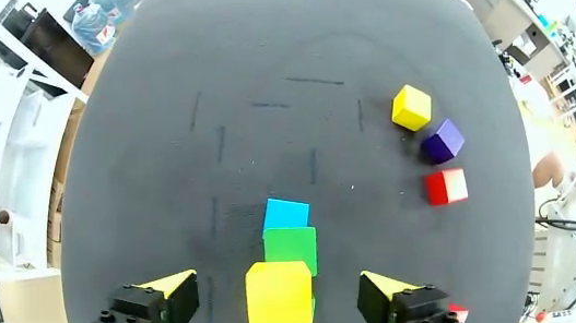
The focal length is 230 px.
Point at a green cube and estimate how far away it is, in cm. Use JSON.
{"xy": [286, 244], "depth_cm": 13.2}
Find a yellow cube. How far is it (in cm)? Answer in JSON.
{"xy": [411, 103], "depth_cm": 17.5}
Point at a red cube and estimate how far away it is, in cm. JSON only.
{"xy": [445, 184], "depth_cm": 16.4}
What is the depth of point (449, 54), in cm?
22.4
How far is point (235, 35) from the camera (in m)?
0.226
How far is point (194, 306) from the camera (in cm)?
9.9
